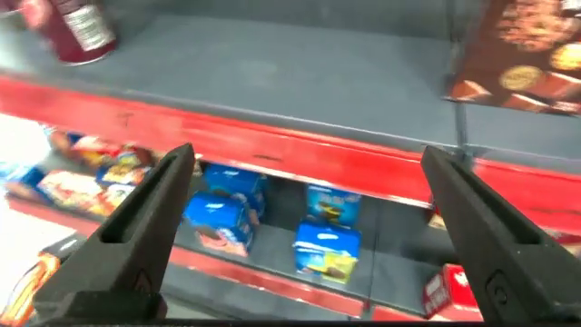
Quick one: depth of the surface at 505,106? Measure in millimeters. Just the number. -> 225
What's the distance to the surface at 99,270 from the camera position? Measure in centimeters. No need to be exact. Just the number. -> 7
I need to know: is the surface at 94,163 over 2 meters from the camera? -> no
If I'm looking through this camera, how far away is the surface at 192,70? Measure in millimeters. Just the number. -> 281
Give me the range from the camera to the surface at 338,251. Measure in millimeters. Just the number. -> 482
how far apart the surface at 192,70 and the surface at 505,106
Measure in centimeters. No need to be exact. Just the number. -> 27
